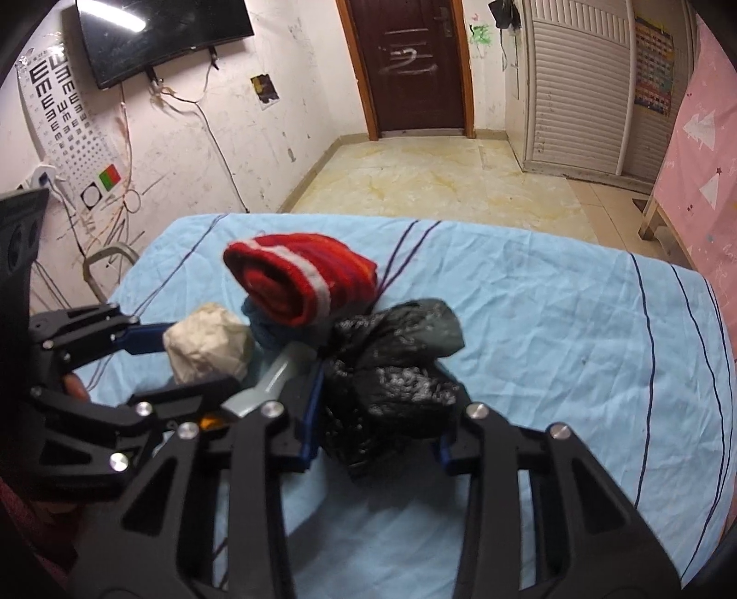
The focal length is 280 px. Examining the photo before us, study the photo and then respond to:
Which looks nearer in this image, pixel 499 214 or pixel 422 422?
pixel 422 422

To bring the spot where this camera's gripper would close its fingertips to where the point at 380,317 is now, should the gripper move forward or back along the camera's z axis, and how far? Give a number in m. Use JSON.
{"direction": "back", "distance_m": 0.031}

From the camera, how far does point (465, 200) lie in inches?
57.01

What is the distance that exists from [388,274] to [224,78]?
4.928ft

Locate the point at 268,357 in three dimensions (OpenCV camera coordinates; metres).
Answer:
(-0.058, 0.037, 0.146)

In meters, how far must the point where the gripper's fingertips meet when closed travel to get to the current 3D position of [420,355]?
0.049

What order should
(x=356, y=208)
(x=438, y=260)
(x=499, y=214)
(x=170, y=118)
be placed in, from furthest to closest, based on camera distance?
(x=356, y=208) > (x=499, y=214) > (x=170, y=118) > (x=438, y=260)

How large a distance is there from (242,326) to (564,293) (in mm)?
175

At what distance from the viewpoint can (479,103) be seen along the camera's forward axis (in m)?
1.771

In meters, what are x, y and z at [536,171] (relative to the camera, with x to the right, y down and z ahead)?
(1.077, -0.783, 1.524)

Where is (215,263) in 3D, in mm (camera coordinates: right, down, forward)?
(-133, -23, 212)

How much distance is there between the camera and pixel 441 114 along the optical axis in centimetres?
196.4

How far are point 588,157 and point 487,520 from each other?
207.9 cm

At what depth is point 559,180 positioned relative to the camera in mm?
1444

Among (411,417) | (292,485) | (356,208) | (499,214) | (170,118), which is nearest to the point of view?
(411,417)

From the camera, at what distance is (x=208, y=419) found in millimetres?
97

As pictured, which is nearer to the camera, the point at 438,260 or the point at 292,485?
the point at 292,485

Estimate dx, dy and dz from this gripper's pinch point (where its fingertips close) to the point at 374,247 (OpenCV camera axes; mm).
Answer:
(0, -65, 55)

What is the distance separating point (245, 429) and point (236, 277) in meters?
0.078

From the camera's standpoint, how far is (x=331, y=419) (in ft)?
0.308

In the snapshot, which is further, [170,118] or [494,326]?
[170,118]

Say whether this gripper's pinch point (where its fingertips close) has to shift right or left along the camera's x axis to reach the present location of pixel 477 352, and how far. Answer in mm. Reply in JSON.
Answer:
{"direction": "right", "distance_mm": 48}

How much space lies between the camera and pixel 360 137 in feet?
7.370

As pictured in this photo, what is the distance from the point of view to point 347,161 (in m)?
2.034

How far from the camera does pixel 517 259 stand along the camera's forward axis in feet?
0.504

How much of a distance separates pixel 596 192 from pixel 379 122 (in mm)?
1800

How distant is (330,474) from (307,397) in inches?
1.90
